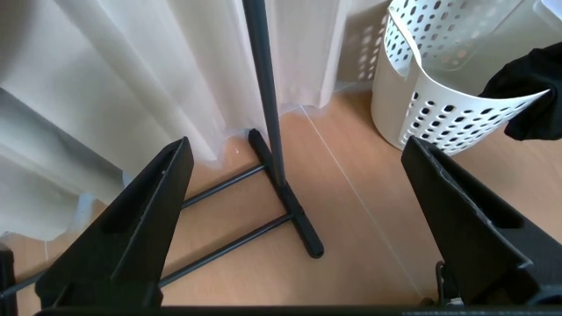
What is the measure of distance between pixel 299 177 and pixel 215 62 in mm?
393

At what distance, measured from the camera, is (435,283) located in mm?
694

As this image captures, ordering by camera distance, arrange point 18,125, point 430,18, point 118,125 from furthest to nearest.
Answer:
point 430,18, point 118,125, point 18,125

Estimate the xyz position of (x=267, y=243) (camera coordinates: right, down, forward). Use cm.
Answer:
(-2.6, 22.6, 76.7)

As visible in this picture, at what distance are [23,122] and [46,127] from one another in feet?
0.133

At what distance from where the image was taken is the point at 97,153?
0.676 metres

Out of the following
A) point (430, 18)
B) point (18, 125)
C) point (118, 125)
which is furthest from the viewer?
point (430, 18)

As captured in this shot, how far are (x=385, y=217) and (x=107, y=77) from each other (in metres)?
0.720

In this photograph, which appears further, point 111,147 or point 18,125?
point 111,147

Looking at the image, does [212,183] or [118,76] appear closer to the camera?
[118,76]

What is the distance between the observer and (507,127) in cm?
66.6

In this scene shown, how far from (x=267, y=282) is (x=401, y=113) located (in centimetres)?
53.0

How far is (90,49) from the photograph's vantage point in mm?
493

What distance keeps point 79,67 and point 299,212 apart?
22.29 inches

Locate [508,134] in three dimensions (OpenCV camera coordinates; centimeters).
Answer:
(54.4, -5.5, 67.3)

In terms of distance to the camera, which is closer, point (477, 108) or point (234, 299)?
point (477, 108)

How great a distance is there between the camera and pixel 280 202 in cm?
81.1

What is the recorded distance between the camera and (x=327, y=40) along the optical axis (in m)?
0.673

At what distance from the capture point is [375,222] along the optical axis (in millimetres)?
770

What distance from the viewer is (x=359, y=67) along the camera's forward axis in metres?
0.882

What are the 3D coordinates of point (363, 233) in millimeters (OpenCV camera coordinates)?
(225, 199, 759)

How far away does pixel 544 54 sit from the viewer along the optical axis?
585 mm

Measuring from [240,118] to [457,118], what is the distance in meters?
0.536
